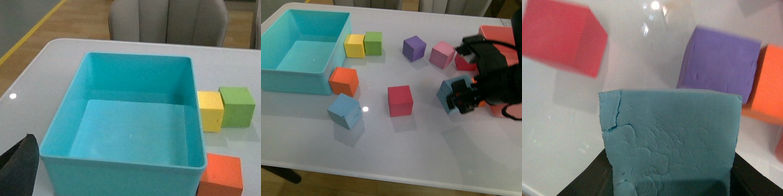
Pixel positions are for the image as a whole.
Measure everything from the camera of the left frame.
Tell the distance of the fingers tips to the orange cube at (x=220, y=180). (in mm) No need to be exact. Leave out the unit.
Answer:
364
